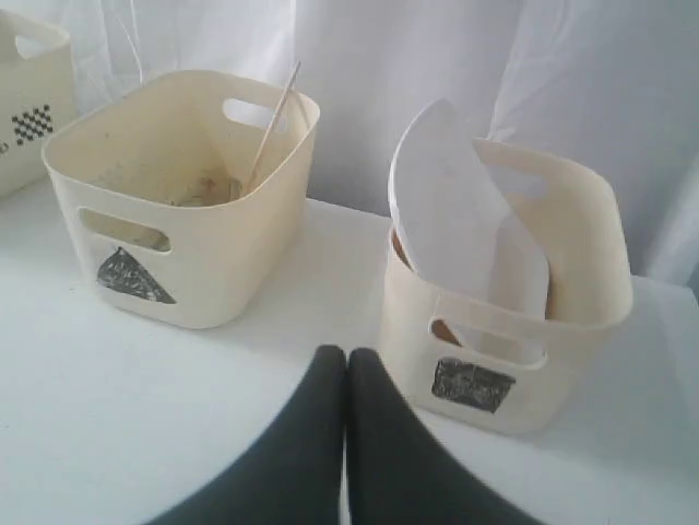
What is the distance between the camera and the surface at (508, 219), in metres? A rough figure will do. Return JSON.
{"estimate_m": 0.54}
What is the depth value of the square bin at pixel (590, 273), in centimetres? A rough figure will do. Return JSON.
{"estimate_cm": 48}
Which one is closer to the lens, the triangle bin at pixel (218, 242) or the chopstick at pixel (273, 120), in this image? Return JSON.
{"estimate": "triangle bin"}
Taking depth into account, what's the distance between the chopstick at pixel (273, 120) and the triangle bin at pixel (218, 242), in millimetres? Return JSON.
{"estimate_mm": 221}
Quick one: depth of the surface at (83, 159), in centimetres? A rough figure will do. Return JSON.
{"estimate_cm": 47}
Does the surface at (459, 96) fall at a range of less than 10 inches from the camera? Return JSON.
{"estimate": false}
